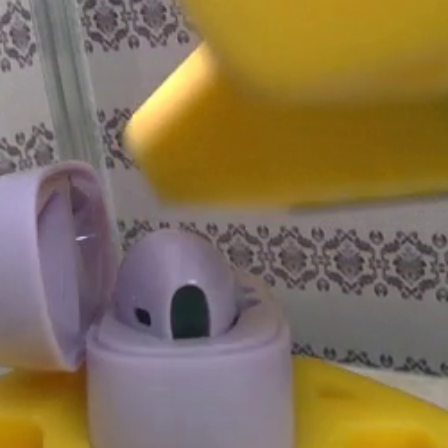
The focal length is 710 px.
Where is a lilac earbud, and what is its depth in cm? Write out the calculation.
Position in the image: (178, 291)
Endpoints: (118, 278), (237, 291)
Span in the image = √((237 - 118)² + (291 - 278)²) = 120 px
Physical span ≈ 1.2 cm
Distance = focal length · physical span / span in the image = 710 · 1.2 / 120 = 7.1 cm
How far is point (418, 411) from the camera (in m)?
0.071
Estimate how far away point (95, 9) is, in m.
0.758
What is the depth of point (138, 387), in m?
0.061
